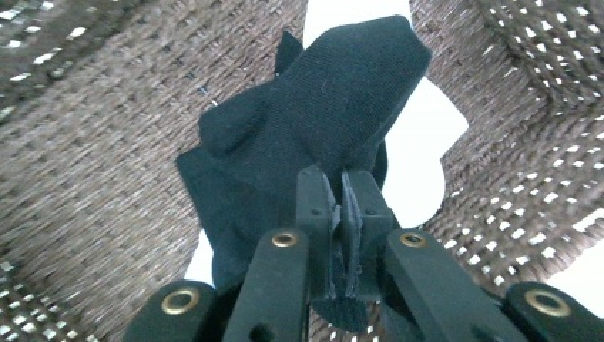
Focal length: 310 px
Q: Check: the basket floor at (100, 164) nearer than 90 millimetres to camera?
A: Nope
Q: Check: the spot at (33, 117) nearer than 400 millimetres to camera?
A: Yep
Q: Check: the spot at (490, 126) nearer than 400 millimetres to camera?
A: Yep
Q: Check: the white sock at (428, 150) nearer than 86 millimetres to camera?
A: Nope
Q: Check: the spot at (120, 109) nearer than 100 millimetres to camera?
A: Nope
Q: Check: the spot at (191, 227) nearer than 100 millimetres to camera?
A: Nope
